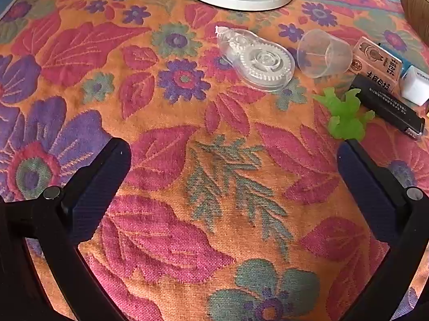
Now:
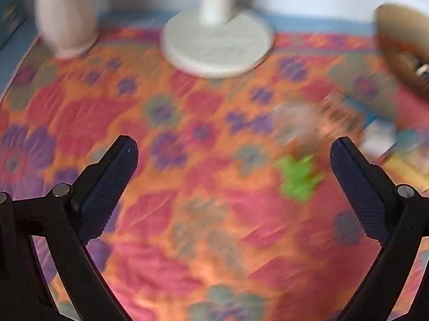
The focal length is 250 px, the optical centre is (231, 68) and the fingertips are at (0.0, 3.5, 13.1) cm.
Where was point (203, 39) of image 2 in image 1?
out of view
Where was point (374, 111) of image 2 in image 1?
[408, 61]
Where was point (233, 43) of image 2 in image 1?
out of view
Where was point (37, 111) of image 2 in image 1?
[26, 41]
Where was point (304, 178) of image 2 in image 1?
[351, 116]
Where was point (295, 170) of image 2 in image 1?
[339, 107]
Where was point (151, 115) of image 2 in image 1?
[162, 43]
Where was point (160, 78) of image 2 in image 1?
[174, 8]
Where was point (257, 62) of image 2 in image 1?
[282, 2]
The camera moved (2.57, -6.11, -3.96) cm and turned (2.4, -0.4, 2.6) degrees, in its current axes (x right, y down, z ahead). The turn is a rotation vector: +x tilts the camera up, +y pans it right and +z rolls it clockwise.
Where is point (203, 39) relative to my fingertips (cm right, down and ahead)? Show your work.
Same point in image 1: out of view, so can't triangulate
Depth ≈ 34.3 cm
Right of the camera ≈ -4.0 cm
Down from the camera ≈ -4.0 cm
From the fingertips = (right, down, depth) − fingertips = (-4.0, -4.0, 34.3) − (0.0, 3.5, 13.1) = (-4.0, -7.5, 21.2) cm
Is that point where the fingertips would close? no
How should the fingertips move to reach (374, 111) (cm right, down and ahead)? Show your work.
Same point in image 1: (408, 61)
Lens distortion: too large to triangulate
Depth ≈ 28.5 cm
Right of the camera ≈ 18.7 cm
Down from the camera ≈ 5.6 cm
From the fingertips = (right, down, depth) − fingertips = (18.7, 5.6, 28.5) − (0.0, 3.5, 13.1) = (18.7, 2.1, 15.4) cm
Is that point where the fingertips would close? no
